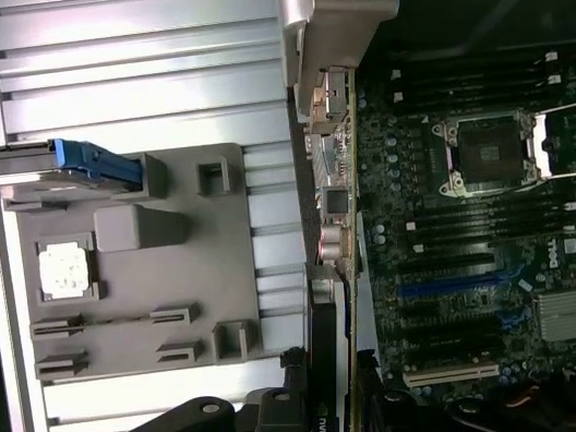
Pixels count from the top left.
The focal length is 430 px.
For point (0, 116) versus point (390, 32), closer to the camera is point (390, 32).
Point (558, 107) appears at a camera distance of 36.9 cm.
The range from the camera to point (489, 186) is 39.1 cm.
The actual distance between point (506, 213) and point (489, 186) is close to 3.0 cm.
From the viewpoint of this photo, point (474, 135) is 39.2 cm away.
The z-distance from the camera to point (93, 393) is 41.8 cm.
